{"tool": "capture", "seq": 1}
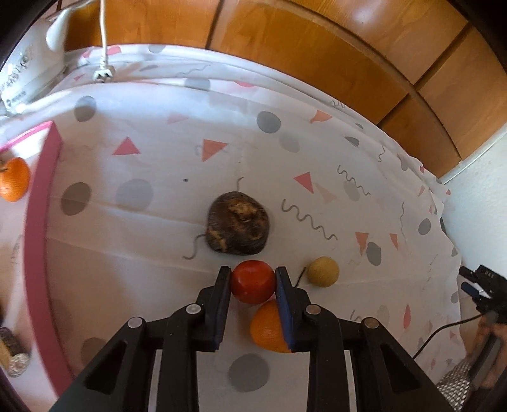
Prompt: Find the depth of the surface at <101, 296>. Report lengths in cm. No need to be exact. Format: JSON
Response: {"answer_cm": 9}

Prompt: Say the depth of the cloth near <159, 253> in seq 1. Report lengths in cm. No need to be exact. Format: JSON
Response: {"answer_cm": 12}

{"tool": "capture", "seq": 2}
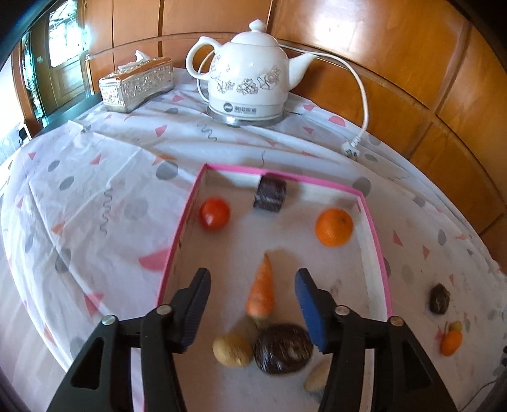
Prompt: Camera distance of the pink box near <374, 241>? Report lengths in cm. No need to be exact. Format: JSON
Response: {"answer_cm": 17}

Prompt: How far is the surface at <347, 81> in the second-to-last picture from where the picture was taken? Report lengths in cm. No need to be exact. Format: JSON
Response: {"answer_cm": 27}

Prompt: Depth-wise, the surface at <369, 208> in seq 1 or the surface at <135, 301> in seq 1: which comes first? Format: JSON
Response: {"answer": "surface at <135, 301> in seq 1"}

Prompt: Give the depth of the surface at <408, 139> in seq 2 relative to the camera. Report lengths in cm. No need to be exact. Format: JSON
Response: {"answer_cm": 30}

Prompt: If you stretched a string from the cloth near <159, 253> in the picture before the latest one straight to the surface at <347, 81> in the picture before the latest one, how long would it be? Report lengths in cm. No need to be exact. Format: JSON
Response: {"answer_cm": 41}

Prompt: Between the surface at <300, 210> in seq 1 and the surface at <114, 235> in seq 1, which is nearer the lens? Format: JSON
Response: {"answer": "surface at <114, 235> in seq 1"}

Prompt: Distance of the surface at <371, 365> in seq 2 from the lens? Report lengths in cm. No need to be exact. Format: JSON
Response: {"answer_cm": 12}

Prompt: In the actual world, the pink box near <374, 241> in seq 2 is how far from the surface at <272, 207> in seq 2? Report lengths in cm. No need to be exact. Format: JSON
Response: {"answer_cm": 11}

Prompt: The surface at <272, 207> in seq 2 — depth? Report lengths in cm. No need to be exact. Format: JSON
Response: {"answer_cm": 19}

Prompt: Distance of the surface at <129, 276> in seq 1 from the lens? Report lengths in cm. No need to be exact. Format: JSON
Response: {"answer_cm": 11}

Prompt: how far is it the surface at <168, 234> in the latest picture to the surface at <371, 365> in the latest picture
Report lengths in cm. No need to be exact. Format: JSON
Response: {"answer_cm": 24}

